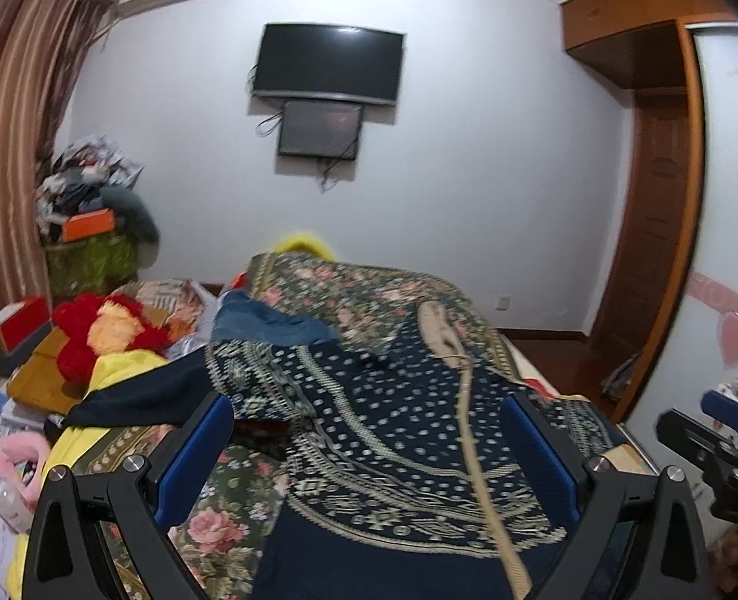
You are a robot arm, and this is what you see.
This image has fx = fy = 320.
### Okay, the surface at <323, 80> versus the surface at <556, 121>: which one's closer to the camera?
surface at <323, 80>

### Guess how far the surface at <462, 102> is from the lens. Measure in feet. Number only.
4.6

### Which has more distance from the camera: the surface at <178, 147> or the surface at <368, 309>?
surface at <178, 147>

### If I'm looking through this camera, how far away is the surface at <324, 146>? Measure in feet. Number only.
4.5

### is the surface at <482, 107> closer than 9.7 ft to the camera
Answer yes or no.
yes

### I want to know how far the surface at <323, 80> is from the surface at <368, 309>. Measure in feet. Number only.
3.8

